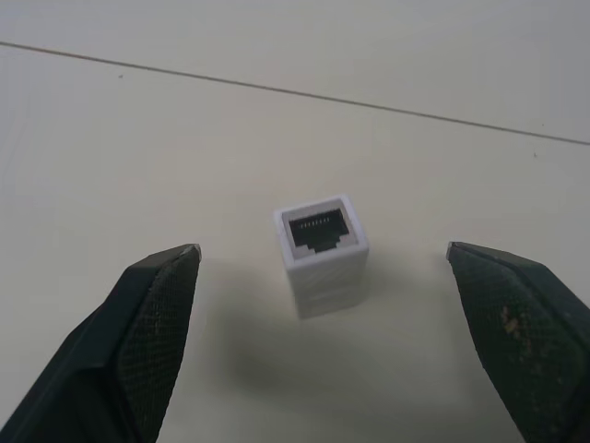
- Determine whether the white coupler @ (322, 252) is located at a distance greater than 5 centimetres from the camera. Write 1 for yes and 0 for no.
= 1
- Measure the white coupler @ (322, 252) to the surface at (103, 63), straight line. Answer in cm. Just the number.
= 17.2
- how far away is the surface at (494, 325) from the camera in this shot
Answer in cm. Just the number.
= 7.6
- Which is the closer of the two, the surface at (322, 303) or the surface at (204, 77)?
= surface at (322, 303)
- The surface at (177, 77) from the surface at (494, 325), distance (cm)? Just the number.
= 17.4
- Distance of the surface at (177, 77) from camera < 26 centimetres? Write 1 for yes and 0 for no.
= 1
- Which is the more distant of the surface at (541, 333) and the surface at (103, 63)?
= surface at (103, 63)
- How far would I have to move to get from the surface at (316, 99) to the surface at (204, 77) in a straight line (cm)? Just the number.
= 6.0
